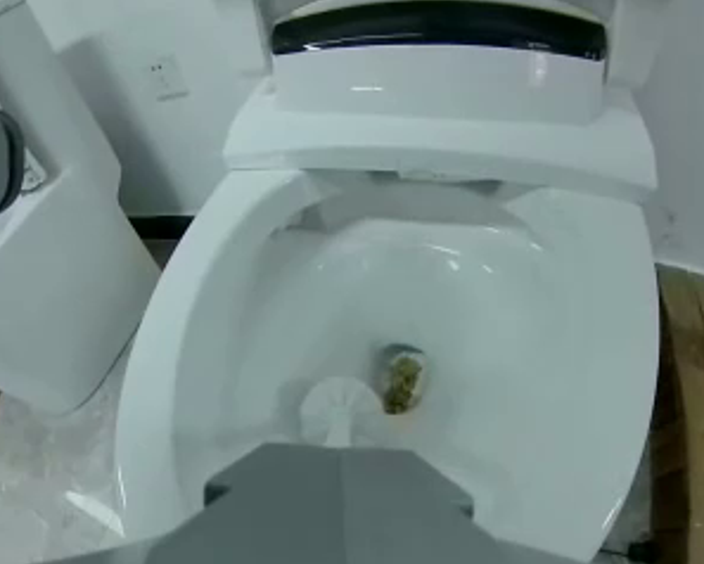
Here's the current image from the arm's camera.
The distance of pixel 316,143 from the toilet bowl located at 517,285 is about 0.247 m.
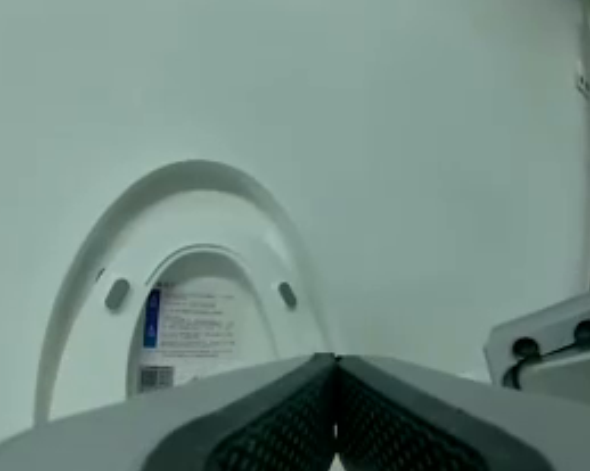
The distance of pixel 504,212 from the raised lid located at 190,287 is about 1.003 m.
